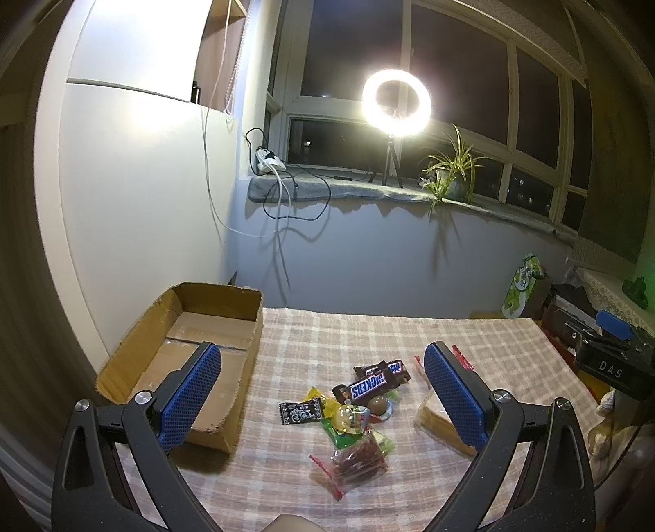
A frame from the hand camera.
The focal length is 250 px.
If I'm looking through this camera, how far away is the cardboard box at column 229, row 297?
16.0 inches
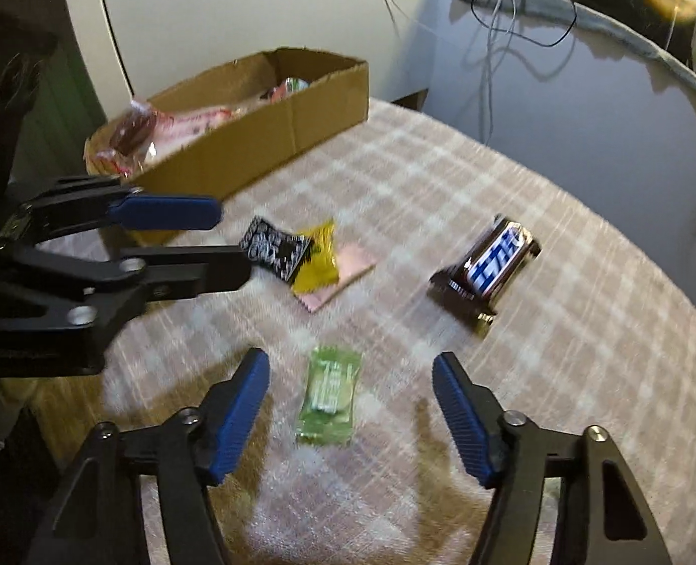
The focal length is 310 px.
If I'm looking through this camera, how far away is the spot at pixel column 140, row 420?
5.1 inches
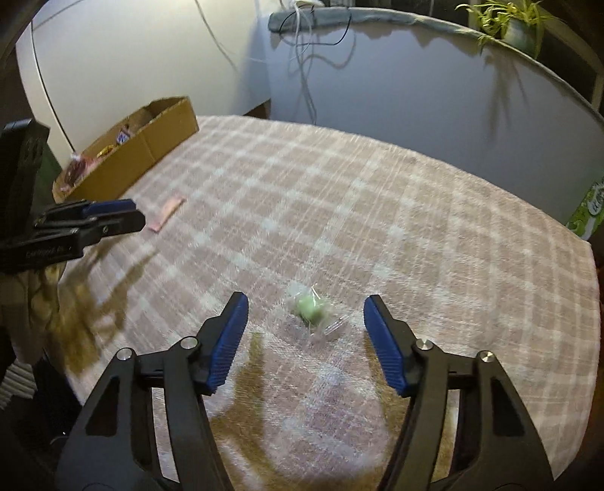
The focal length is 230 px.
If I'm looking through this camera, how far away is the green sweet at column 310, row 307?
5.7 inches
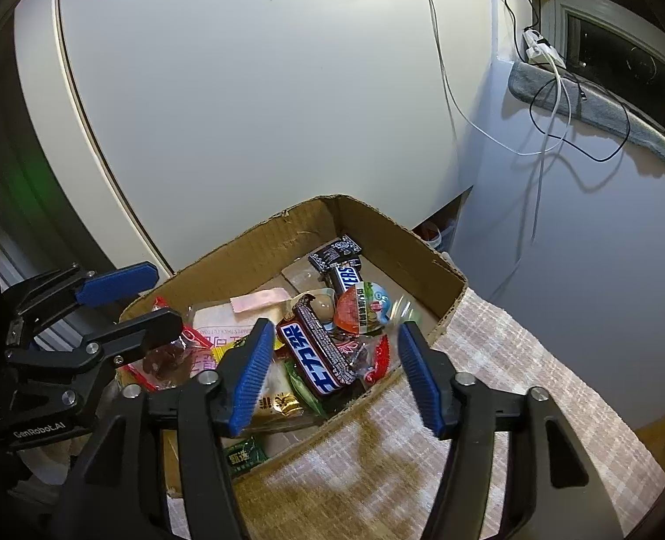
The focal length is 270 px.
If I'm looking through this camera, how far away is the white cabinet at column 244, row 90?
7.1 inches
